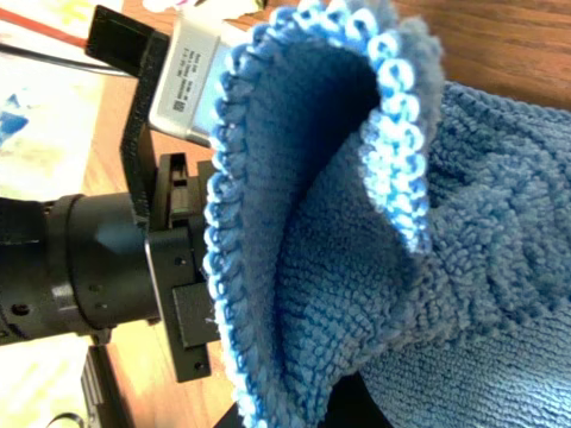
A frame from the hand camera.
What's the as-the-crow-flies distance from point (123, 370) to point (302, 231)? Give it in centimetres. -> 46.5 centimetres
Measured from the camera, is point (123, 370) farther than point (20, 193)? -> no
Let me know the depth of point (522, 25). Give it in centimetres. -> 15.3 centimetres
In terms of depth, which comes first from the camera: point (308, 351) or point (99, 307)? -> point (308, 351)
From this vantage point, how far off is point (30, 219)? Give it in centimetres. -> 14.3 centimetres
